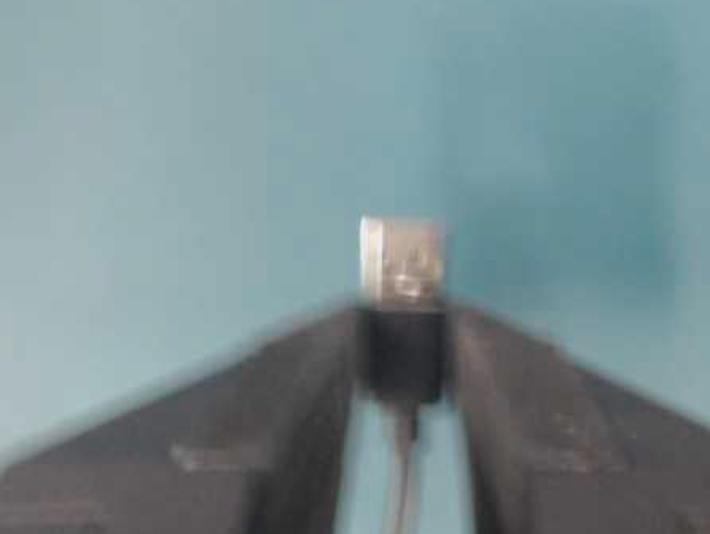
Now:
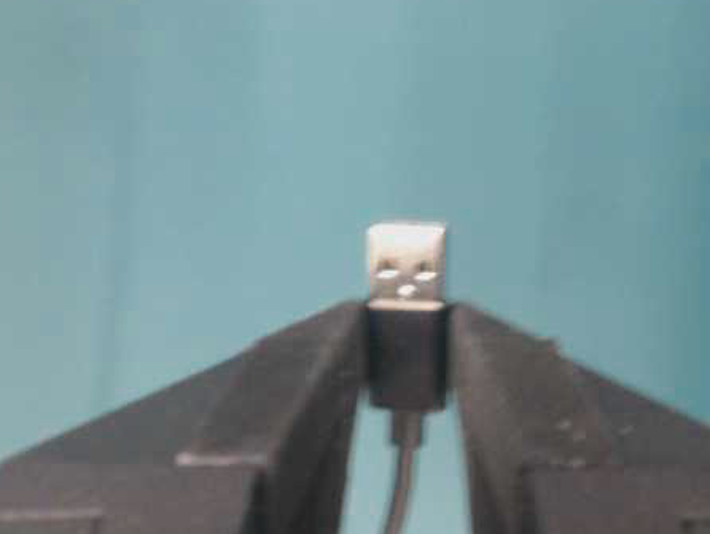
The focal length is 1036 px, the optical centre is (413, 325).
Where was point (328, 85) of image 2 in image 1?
[680, 20]
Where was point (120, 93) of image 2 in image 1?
[361, 64]
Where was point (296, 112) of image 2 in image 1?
[628, 68]
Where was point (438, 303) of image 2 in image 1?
moved
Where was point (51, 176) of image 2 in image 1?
[275, 191]
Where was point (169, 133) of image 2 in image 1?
[435, 117]
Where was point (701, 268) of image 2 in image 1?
out of view
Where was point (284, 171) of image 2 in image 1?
[610, 161]
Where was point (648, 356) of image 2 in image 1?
out of view
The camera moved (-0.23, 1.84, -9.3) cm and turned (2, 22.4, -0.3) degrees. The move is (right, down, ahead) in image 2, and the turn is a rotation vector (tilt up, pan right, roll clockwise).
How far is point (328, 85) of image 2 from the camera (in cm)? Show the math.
In image 1: (680, 20)
Lens distortion: small
With the camera's turn undone = (680, 20) rotated by (-2, -22.4, 0.3) degrees = (269, 66)
Disparity in x = 269 - 328 = -59 px
Pixels from centre = 269 - 413 = -144 px
Depth = (focal length * move right - pixels from centre * move ahead) / disparity = (1036 * (-0.23) - (-144) * (-9.3)) / (-59) = (-238.28 - 1339.2) / (-59) = -1577.48 / (-59) = 26.7 cm
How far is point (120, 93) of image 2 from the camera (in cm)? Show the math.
In image 1: (361, 64)
Lens distortion: small
With the camera's turn undone = (361, 64) rotated by (-2, -22.4, 0.3) degrees = (-72, 76)
Disparity in x = -72 - 120 = -192 px
Pixels from centre = -72 - 413 = -485 px
Depth = (focal length * move right - pixels from centre * move ahead) / disparity = (1036 * (-0.23) - (-485) * (-9.3)) / (-192) = (-238.28 - 4510.5) / (-192) = -4748.78 / (-192) = 24.7 cm
